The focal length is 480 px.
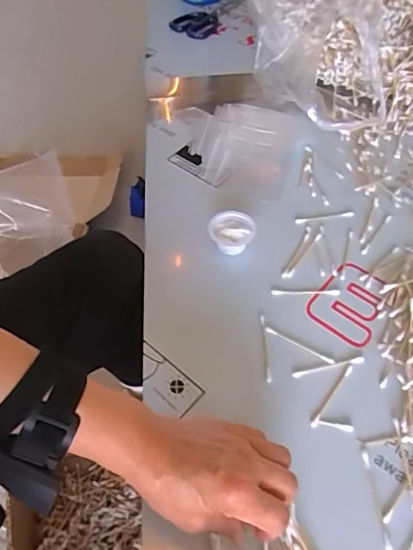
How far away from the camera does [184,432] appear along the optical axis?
37.9 cm

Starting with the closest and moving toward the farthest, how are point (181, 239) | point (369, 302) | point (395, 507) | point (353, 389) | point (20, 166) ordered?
point (395, 507)
point (353, 389)
point (369, 302)
point (181, 239)
point (20, 166)

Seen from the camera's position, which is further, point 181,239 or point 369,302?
point 181,239

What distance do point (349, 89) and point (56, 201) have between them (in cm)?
69.1

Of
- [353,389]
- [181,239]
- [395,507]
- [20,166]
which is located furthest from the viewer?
[20,166]

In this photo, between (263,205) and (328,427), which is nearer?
(328,427)

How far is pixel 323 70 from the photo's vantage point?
0.719 metres

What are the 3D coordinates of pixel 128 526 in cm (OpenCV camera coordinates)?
(-12.4, 38.5, 78.7)

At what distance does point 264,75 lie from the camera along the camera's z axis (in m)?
0.697

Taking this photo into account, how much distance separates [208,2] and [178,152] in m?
0.474

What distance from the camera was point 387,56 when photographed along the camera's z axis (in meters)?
0.657

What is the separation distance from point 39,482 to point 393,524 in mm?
279

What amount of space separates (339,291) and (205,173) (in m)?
0.242

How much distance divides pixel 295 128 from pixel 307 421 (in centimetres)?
41.0

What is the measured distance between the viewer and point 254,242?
0.575 meters

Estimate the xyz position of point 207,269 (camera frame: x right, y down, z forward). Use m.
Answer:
(0.000, -0.009, 0.569)

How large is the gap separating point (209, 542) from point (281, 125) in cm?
52.5

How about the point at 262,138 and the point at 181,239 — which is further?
the point at 262,138

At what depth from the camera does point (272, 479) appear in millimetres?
377

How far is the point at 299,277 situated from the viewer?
55.3 centimetres

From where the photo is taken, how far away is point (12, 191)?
1.102 metres

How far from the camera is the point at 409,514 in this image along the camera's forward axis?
0.422 m

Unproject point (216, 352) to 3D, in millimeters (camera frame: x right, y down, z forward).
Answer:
(9, 77, 506)
